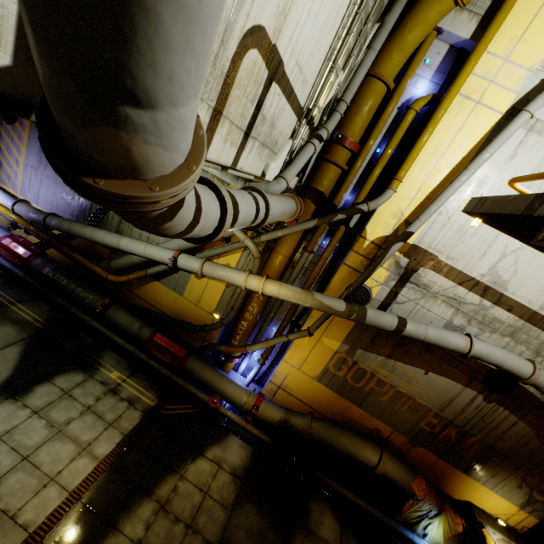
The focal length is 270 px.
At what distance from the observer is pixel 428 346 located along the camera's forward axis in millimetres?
8188

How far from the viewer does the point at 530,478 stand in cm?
830

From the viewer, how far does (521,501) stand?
28.0 feet

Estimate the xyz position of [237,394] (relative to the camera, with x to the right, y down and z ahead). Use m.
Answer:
(-1.14, 4.06, 9.00)

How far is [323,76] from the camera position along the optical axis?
457 centimetres

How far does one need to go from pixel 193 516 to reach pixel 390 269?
7.94 m

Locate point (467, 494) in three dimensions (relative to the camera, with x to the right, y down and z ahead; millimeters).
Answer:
(6449, 7316, 8953)

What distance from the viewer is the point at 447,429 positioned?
28.3 ft

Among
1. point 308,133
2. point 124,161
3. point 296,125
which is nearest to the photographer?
point 124,161

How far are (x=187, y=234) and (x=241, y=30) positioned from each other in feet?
6.09

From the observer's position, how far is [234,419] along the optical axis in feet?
28.3

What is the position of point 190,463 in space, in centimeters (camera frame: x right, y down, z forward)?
(-214, 506, 718)

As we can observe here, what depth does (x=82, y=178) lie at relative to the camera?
3.43 ft

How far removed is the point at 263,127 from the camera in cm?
380

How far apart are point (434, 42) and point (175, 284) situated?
10.4m

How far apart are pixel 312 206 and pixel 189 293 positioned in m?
5.38

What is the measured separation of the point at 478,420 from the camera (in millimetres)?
8312

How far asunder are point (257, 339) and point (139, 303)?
4.91 meters

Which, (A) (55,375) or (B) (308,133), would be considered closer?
(B) (308,133)

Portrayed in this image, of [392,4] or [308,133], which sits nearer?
[308,133]

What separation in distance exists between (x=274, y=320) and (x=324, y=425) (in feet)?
12.1

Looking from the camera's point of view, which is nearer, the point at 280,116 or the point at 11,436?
the point at 280,116

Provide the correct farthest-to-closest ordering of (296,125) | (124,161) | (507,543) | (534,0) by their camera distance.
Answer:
(507,543), (534,0), (296,125), (124,161)
